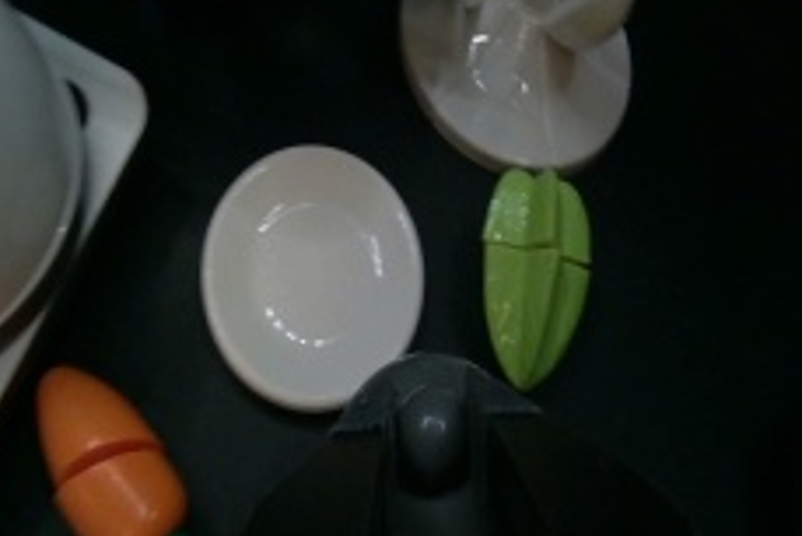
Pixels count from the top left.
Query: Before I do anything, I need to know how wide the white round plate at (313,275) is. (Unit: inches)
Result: 3.9 inches
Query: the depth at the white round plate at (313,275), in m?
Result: 0.256 meters
